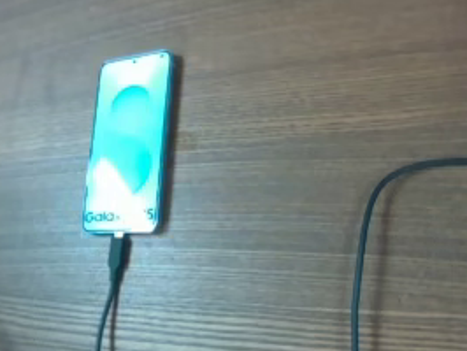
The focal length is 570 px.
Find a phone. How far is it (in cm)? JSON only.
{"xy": [137, 78], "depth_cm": 45.3}
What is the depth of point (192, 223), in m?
0.42
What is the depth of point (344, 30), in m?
0.39
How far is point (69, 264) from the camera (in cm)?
45.8
